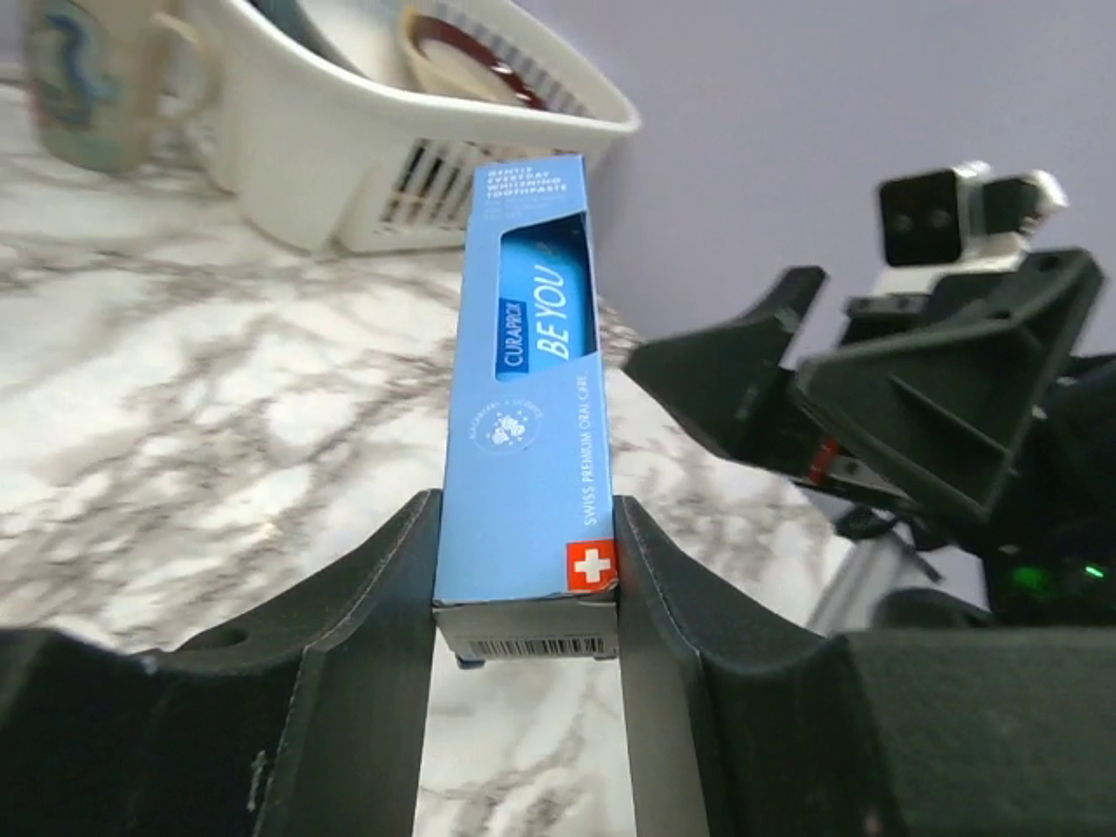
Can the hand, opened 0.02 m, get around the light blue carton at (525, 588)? Nope
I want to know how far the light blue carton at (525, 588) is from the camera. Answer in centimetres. The depth is 12.8 cm.
